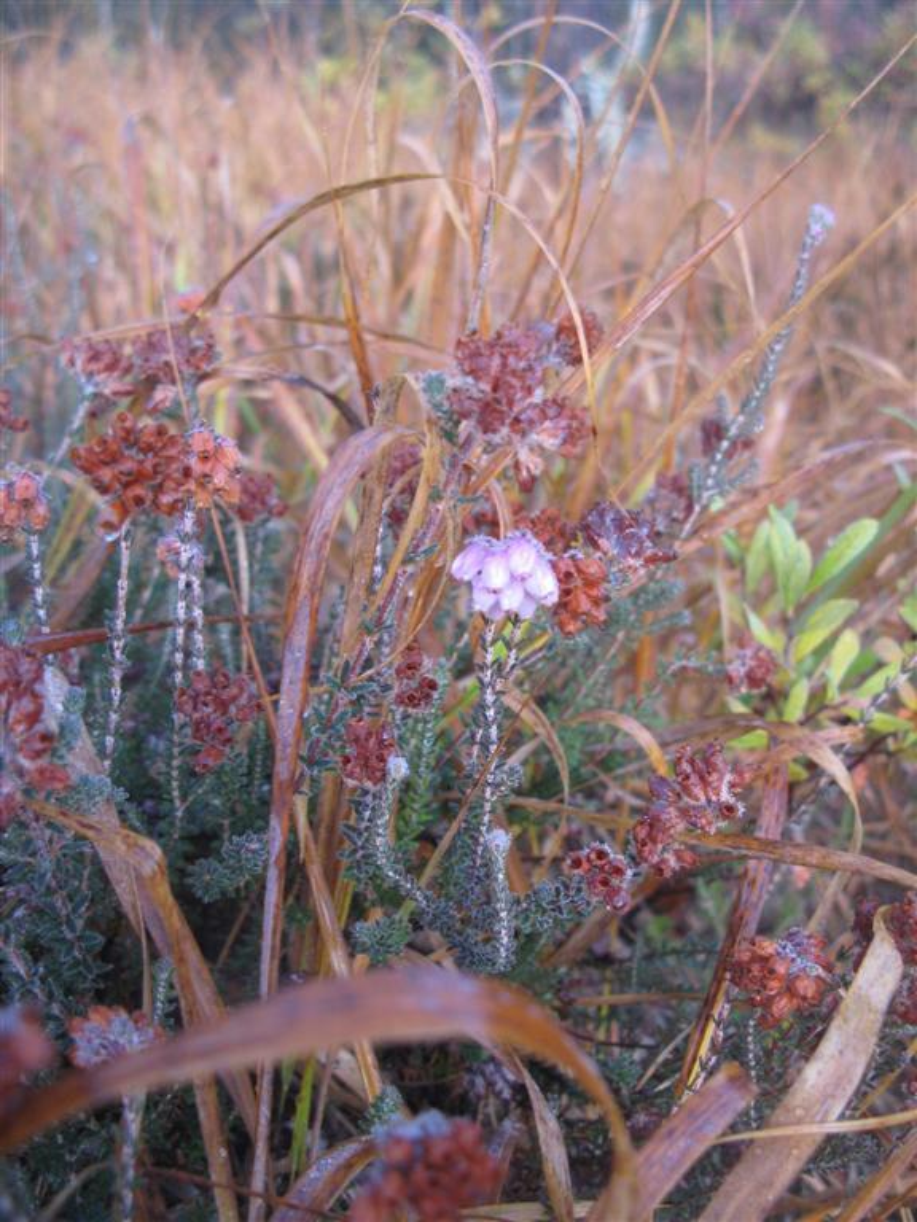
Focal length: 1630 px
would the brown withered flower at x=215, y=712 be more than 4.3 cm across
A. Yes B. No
B

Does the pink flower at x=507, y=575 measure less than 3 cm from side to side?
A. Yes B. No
A

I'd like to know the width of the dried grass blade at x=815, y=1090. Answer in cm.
1.0 cm.

